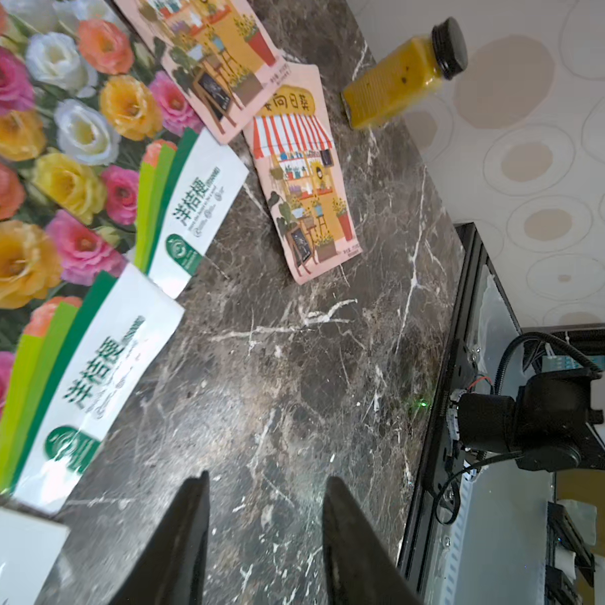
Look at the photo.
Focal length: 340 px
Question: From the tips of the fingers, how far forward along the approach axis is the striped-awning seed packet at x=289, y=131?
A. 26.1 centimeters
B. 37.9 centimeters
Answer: A. 26.1 centimeters

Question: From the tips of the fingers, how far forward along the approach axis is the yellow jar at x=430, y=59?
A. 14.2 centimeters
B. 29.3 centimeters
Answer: B. 29.3 centimeters

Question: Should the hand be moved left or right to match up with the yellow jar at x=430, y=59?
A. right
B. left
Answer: A. right

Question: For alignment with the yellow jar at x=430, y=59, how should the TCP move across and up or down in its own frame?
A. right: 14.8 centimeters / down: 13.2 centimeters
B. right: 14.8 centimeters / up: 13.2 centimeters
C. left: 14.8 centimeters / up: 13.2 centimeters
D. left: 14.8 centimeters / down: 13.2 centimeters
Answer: B. right: 14.8 centimeters / up: 13.2 centimeters

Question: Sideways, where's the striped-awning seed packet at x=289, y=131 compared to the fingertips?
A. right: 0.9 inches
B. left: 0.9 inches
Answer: A. right: 0.9 inches

